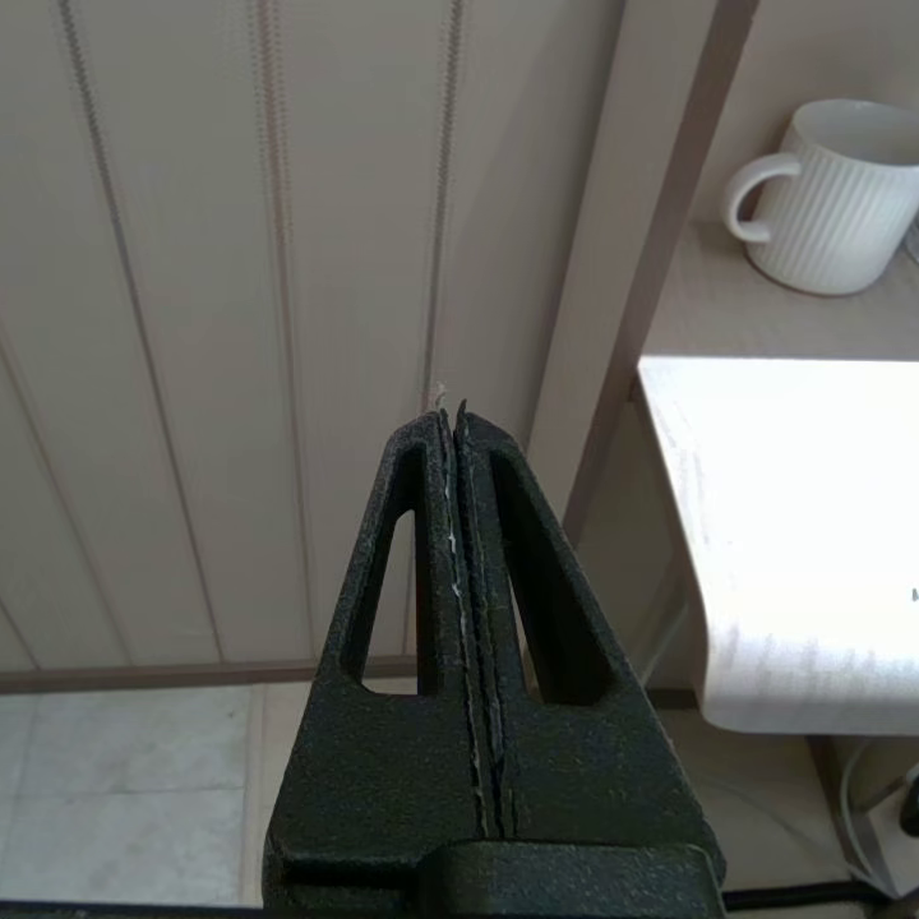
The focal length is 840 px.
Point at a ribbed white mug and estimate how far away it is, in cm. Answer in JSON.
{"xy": [854, 167], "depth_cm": 49.7}
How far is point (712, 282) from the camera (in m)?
0.573
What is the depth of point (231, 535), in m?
0.961
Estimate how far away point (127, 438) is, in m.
0.837
